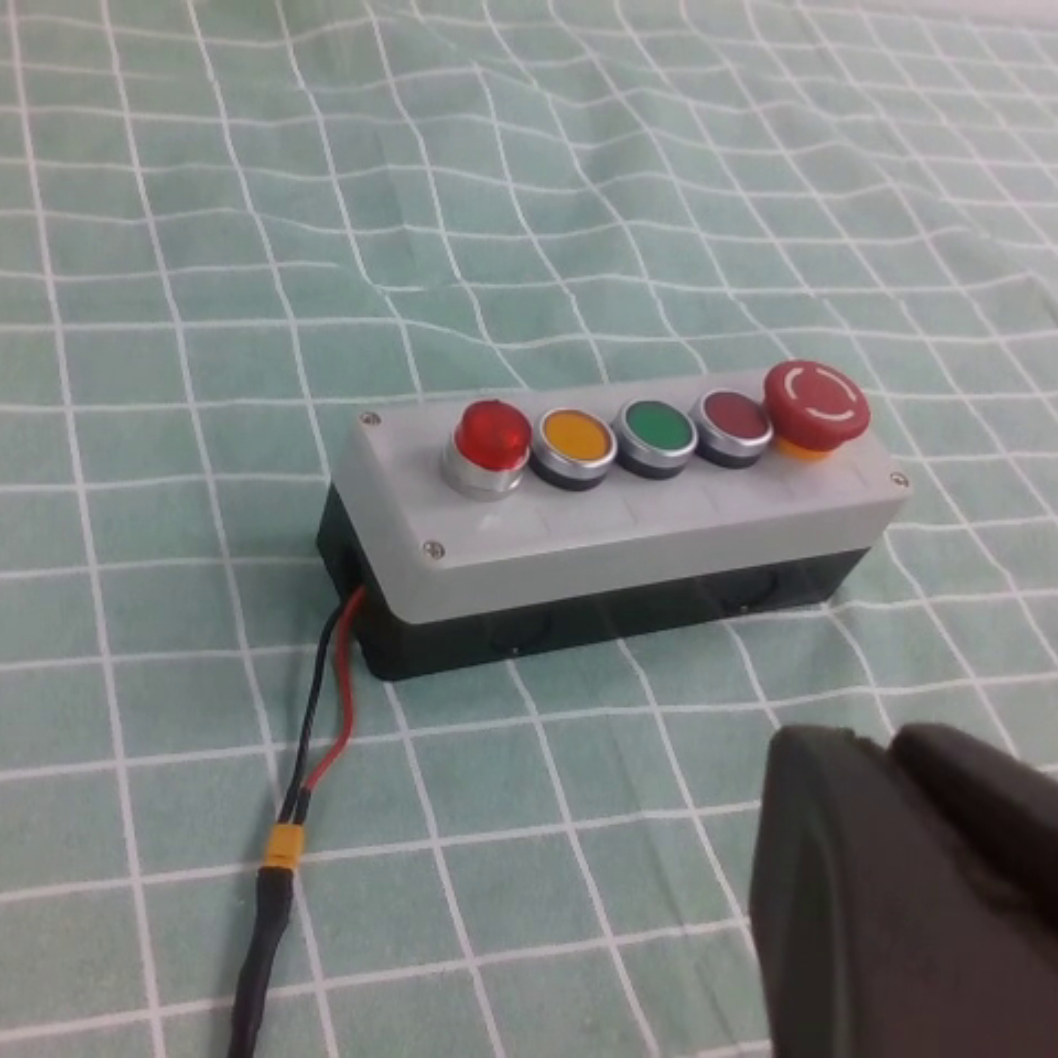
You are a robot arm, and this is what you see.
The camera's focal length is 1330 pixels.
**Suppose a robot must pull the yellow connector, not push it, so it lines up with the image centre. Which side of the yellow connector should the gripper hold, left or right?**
right

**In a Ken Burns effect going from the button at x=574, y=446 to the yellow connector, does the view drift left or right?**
left

